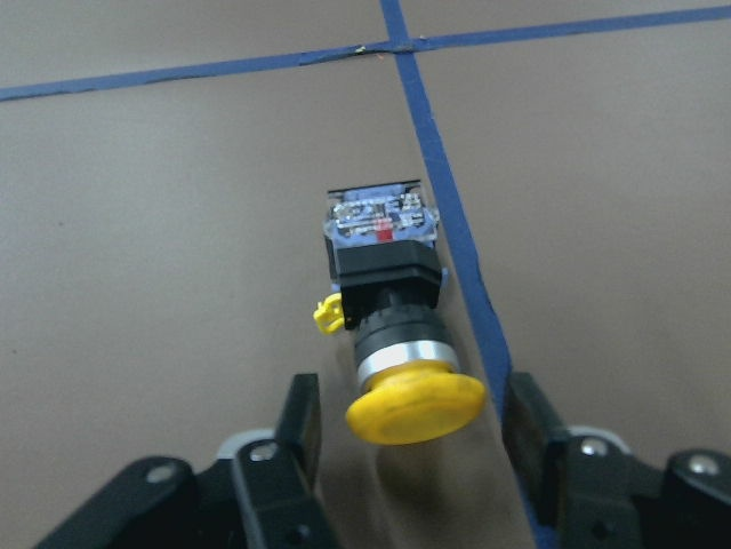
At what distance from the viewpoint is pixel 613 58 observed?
0.261 metres

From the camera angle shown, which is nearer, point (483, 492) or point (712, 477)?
point (712, 477)

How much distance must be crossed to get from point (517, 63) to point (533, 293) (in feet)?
0.433

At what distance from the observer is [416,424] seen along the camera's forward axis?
144 millimetres

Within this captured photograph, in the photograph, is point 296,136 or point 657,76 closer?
point 296,136

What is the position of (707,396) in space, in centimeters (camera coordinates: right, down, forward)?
(10.7, 3.8, 16.7)

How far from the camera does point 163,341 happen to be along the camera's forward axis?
0.179 meters

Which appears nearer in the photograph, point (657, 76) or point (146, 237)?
point (146, 237)

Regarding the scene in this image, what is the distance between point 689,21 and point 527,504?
26.3cm

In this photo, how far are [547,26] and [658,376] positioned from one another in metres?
0.190

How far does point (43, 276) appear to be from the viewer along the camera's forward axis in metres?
0.194

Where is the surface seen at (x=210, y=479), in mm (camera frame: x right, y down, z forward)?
(-31, 41, 106)

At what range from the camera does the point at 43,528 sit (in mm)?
147

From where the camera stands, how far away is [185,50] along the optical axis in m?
0.263

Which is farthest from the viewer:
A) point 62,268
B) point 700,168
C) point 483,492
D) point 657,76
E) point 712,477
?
point 657,76

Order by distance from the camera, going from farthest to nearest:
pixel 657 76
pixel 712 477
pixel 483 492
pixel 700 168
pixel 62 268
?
pixel 657 76 > pixel 700 168 > pixel 62 268 > pixel 483 492 > pixel 712 477

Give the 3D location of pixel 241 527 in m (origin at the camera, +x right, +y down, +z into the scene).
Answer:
(-0.025, 0.050, 0.105)

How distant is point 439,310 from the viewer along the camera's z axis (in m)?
0.185

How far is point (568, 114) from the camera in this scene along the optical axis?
9.44 inches

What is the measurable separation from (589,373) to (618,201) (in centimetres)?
7.8

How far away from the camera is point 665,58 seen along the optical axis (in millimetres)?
261

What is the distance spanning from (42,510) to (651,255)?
0.216 meters

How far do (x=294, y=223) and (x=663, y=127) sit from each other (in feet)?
0.554
